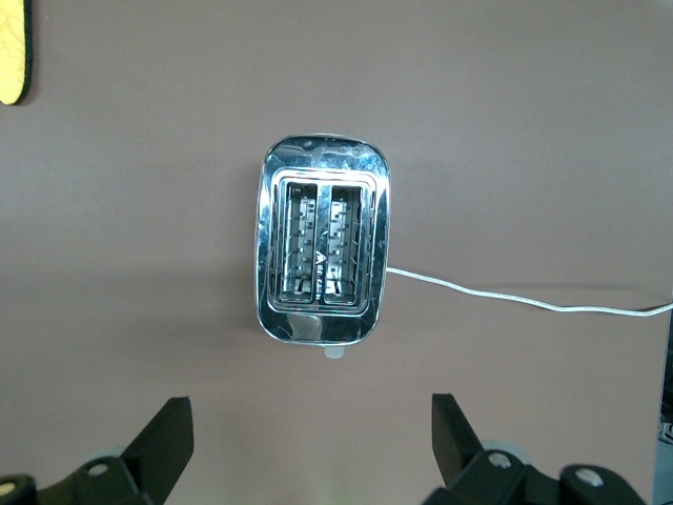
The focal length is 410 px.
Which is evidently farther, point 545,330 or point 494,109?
point 545,330

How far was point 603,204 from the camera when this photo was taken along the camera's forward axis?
667 millimetres

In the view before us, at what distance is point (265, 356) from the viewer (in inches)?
26.47

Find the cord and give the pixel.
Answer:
[505,296]

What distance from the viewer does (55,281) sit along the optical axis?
64.3 cm

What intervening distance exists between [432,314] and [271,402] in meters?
0.307

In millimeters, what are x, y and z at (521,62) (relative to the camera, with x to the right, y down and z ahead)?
(287, -302, 637)

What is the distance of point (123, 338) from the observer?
0.659m

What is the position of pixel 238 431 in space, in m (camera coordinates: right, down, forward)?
(-0.170, 0.300, 0.685)

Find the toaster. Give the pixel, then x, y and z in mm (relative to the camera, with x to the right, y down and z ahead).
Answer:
(321, 254), at (-21, 0, 478)

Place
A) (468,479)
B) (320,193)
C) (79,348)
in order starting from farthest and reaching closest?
(79,348)
(320,193)
(468,479)

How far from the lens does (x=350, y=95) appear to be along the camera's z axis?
632mm

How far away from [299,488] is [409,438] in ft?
0.691

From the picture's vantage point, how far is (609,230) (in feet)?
2.205

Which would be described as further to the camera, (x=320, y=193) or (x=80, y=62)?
(x=80, y=62)

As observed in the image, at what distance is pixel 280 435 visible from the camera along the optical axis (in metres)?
0.688

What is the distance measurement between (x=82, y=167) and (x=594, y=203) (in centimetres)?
82.3

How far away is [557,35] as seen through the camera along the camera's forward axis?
0.634 metres

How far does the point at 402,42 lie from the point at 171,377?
0.651m
